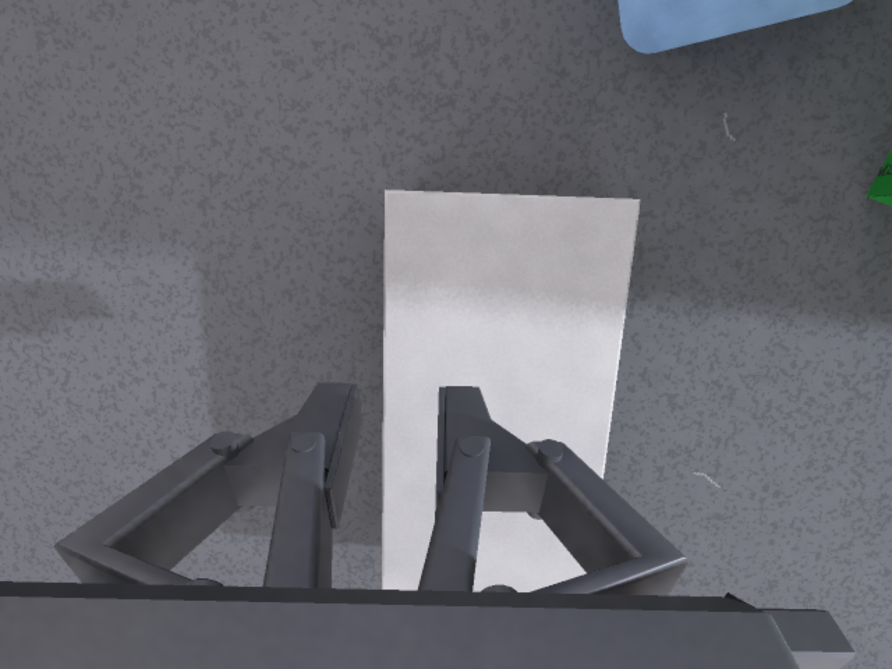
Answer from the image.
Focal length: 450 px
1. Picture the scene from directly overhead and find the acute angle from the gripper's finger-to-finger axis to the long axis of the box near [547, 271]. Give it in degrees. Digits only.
89
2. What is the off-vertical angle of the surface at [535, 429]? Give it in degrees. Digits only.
90
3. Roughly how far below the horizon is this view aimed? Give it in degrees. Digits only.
76
